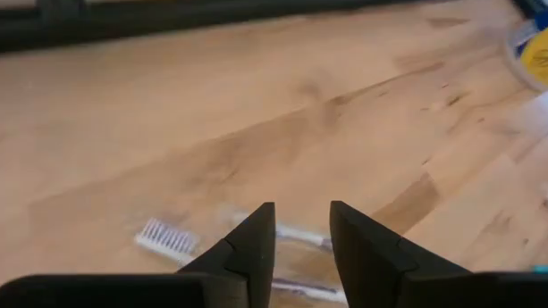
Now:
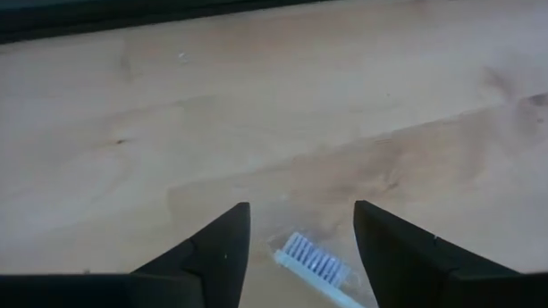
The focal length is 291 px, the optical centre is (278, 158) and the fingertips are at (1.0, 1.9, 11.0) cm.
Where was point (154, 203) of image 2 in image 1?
[13, 218]
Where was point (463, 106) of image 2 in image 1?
[280, 110]
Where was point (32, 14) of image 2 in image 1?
out of view
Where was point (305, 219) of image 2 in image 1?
[161, 207]
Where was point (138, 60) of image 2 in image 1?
out of view
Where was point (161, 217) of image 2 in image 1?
[22, 228]
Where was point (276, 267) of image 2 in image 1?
[137, 247]
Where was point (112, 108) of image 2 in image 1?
out of view
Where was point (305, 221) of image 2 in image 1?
[161, 209]
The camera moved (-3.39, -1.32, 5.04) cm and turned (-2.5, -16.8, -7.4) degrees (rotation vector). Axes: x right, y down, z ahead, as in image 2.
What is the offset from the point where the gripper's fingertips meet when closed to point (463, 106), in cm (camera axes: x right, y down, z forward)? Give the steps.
In image 1: (280, 110)
Lens distortion: small
With the camera's turn undone = (280, 110) rotated by (2.5, 16.8, 7.4) degrees = (376, 100)
Parallax in x = 376 - 463 = -87 px
Pixels from centre = 376 - 278 = 98 px
Depth = (focal length * move right - pixels from centre * move ahead) / parallax = (291 * (-3.39) - 98 * 5.04) / (-87) = (-986.49 - 493.92) / (-87) = -1480.41 / (-87) = 17.0 cm
Right of the camera = (x - centre x) * depth / focal length = (463 - 278) * 17.0 / 291 = 10.8 cm
Down from the camera = (y - centre y) * depth / focal length = (106 - 158) * 17.0 / 291 = -3.0 cm
Offset = (right, down, depth) - fingertips = (10.8, -3.0, 17.0) - (1.0, 1.9, 11.0) = (9.8, -4.9, 6.0) cm
Between the fingers? no
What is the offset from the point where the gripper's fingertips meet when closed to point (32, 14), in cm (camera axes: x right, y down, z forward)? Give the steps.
In image 1: out of view, so can't triangulate
Depth by eye ≈ 14.0 cm
Right of the camera ≈ -12.0 cm
Down from the camera ≈ -7.1 cm
Offset = (right, down, depth) - fingertips = (-12.0, -7.1, 14.0) - (1.0, 1.9, 11.0) = (-13.0, -9.0, 3.0) cm
Between the fingers? no
